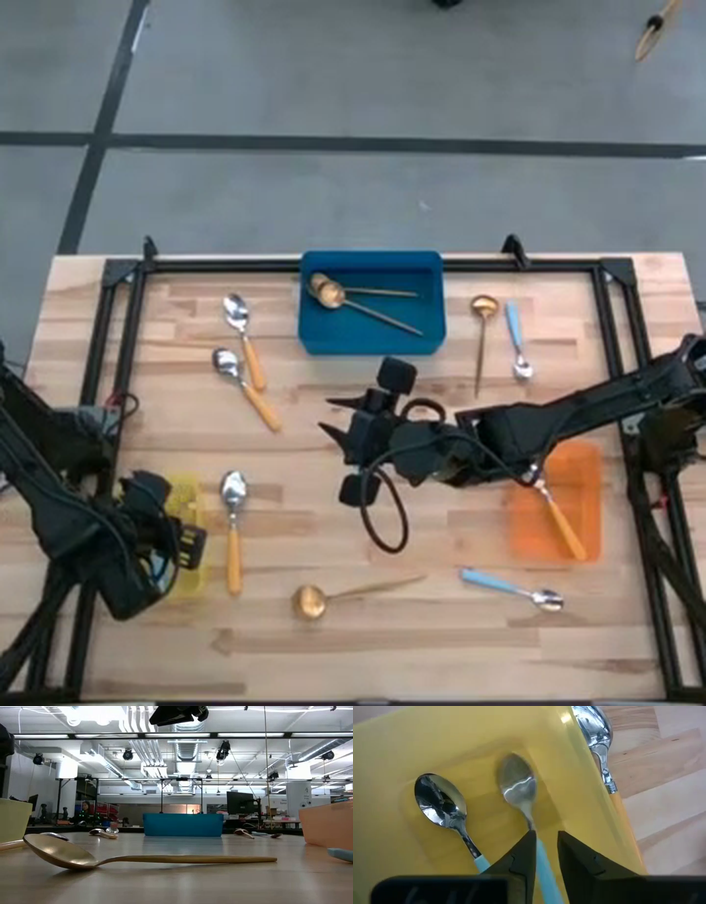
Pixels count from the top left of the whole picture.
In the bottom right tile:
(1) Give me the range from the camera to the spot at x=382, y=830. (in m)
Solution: 0.13 m
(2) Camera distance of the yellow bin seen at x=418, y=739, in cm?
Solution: 13 cm
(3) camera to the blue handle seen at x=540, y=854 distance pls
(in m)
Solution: 0.13 m
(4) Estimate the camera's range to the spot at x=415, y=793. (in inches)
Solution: 5 in
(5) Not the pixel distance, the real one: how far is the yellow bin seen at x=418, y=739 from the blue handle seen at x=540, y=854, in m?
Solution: 0.12 m
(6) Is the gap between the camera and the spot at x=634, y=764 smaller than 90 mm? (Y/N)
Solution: N
